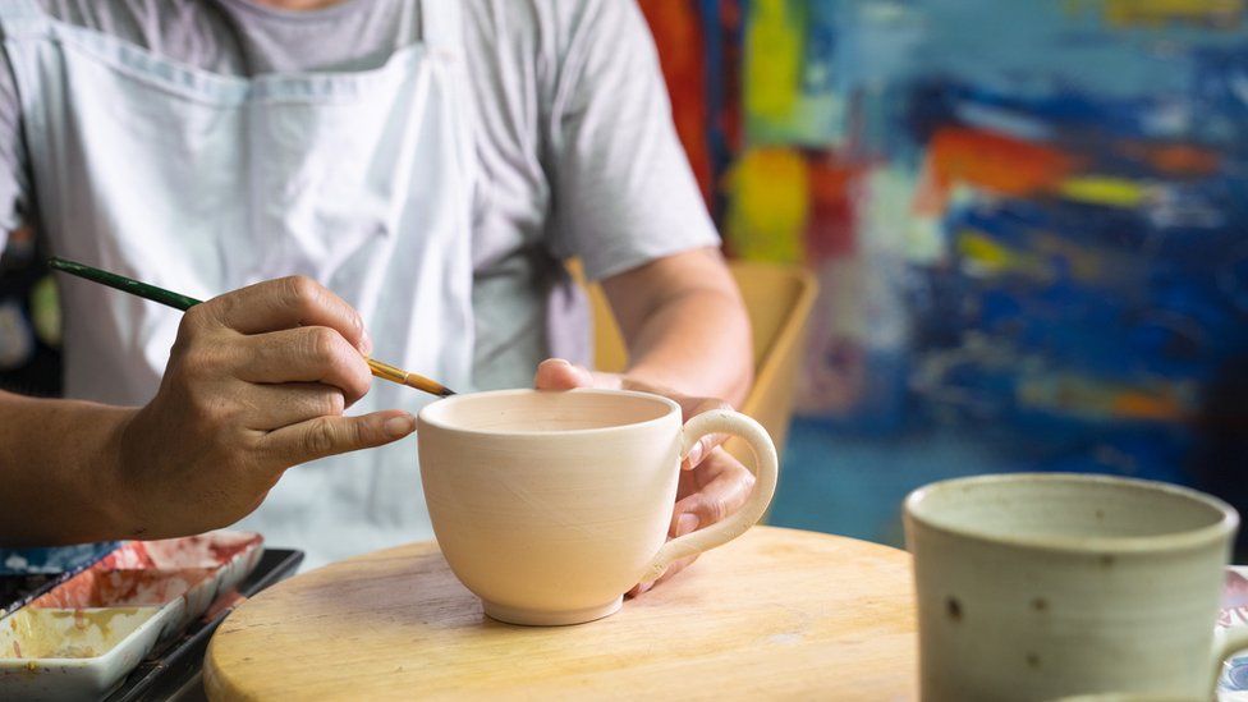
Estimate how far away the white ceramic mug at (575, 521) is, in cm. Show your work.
Endpoints: (420, 480), (776, 480)
Actual size ≈ 17.9 cm
Size in the image = 776 - 420 = 356 px
Focal length ≈ 1150 px
Distance from the camera = focal length × actual size / size in the image = 1150 × 17.9 / 356 = 57.8 cm
